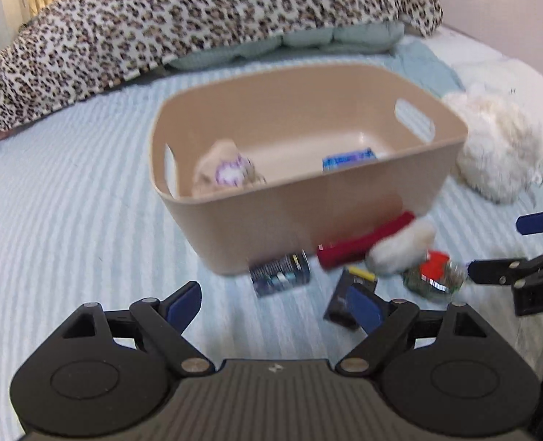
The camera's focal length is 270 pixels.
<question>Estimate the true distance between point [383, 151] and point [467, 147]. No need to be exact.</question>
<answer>5 inches.</answer>
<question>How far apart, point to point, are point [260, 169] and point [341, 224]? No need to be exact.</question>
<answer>6 inches.</answer>
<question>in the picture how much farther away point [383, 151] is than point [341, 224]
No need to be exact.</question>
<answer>5 inches.</answer>
